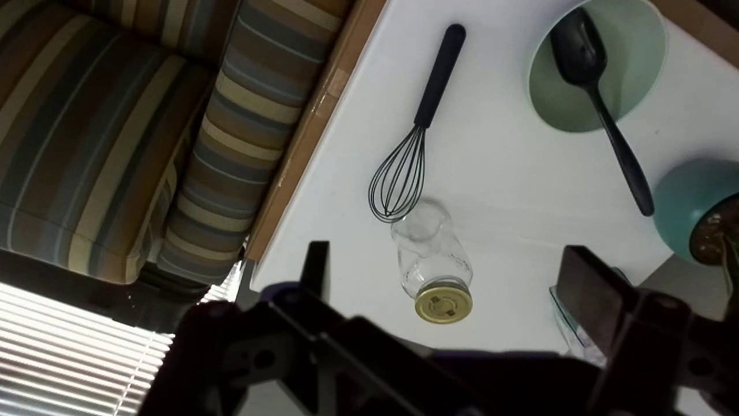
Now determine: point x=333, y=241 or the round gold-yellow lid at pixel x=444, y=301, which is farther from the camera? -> point x=333, y=241
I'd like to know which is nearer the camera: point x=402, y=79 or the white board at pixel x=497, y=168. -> point x=402, y=79
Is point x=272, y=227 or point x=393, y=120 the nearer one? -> point x=393, y=120
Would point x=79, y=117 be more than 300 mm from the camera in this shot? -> yes
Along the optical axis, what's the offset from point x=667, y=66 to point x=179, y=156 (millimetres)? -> 90 mm
